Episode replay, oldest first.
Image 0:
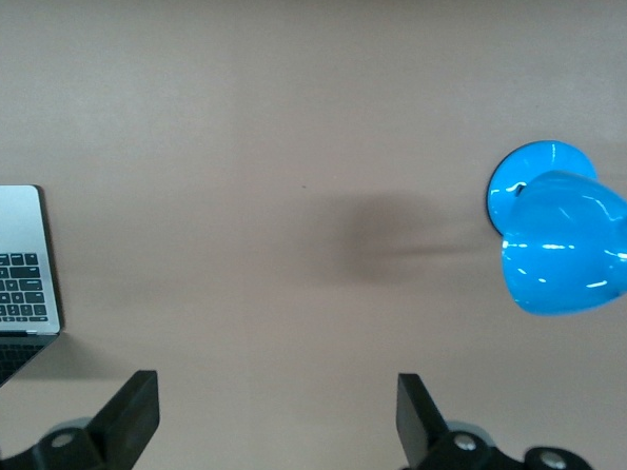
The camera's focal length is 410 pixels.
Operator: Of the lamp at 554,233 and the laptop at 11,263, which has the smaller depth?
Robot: lamp
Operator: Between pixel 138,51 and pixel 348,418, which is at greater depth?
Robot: pixel 348,418
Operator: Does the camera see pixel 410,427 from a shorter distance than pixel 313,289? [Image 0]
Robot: yep
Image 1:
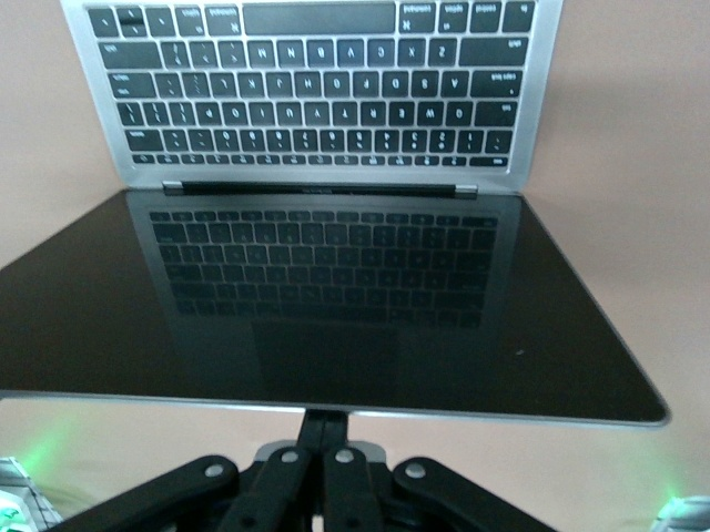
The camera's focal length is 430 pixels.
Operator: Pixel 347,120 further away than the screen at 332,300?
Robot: yep
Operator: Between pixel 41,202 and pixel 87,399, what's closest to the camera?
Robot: pixel 87,399
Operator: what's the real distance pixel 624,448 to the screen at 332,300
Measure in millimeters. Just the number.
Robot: 434
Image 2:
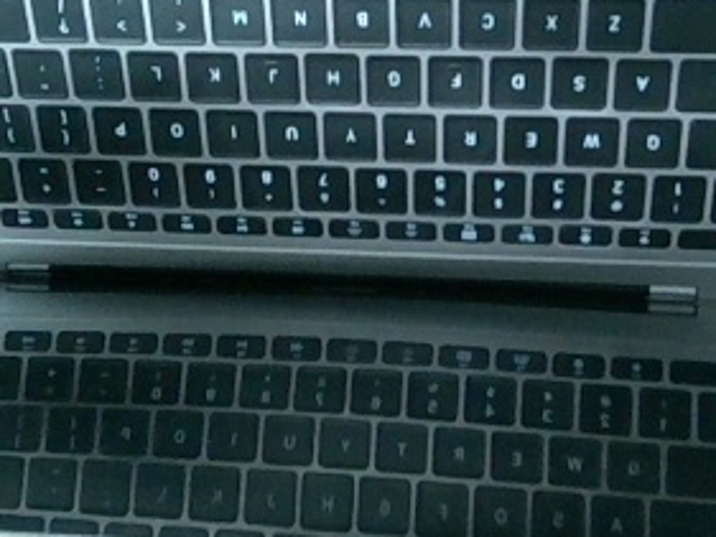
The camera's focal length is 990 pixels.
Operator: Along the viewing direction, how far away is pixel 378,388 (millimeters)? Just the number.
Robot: 213
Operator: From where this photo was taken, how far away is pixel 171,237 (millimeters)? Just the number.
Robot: 338
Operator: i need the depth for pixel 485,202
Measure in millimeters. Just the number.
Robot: 315
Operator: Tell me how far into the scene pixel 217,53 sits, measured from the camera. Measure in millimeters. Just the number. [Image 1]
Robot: 274
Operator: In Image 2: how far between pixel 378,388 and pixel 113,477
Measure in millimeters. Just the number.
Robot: 65
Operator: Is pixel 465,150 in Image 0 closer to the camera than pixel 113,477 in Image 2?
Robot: nope
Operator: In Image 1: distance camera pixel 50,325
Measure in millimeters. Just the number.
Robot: 183
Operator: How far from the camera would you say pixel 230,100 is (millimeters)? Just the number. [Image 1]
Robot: 289
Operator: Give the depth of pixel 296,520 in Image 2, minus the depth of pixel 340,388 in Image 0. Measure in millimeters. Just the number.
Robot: -450
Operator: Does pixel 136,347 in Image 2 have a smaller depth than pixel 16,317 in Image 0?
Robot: yep
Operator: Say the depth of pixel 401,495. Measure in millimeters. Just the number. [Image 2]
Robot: 158
